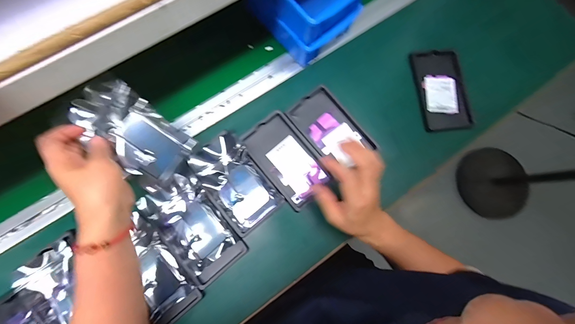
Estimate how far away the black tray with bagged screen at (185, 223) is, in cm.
39.4
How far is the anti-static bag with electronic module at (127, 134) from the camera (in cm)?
33.0
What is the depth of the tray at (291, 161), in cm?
43.5
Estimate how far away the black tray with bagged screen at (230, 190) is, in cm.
41.5
